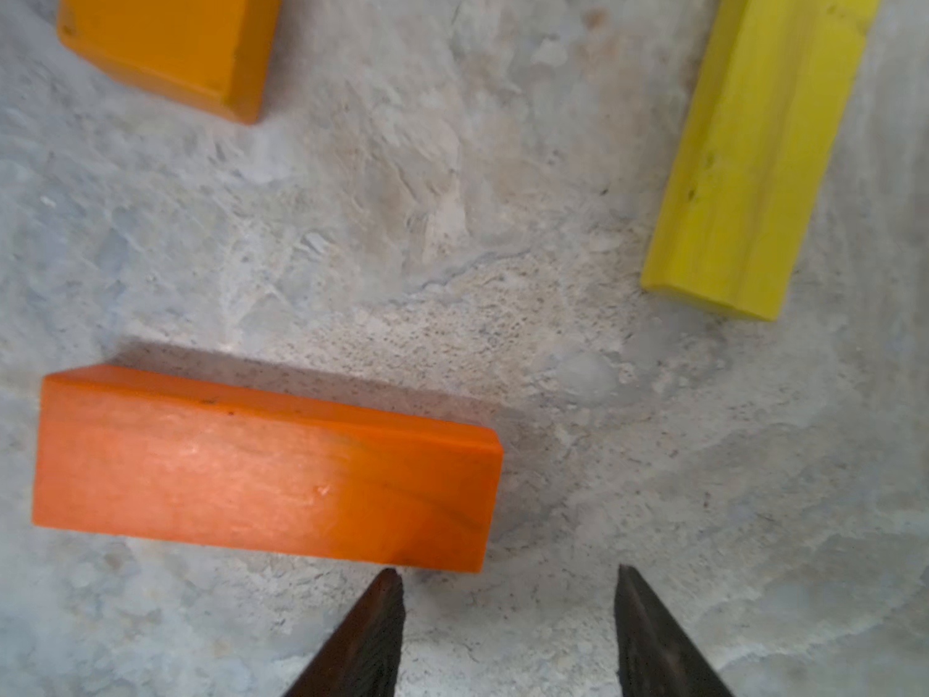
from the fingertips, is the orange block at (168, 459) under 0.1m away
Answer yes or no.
Yes.
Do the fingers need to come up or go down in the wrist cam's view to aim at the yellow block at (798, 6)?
Up.
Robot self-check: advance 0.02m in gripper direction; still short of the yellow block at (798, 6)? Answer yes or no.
Yes.
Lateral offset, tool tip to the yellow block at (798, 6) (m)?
0.063m to the right.
